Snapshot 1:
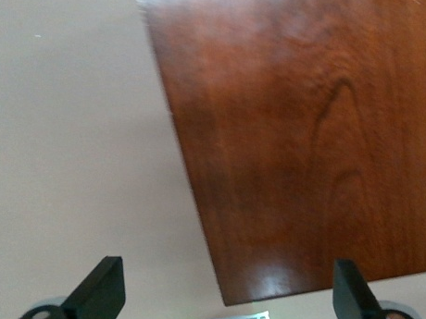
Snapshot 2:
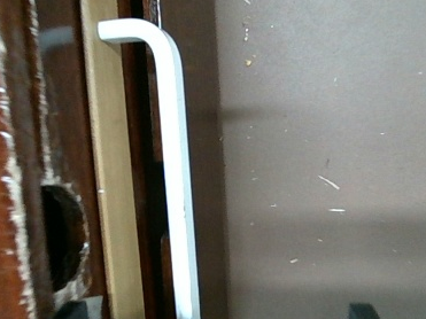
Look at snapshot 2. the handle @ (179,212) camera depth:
19 cm
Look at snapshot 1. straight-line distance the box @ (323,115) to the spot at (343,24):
8 cm
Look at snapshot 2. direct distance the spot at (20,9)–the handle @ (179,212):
9 cm
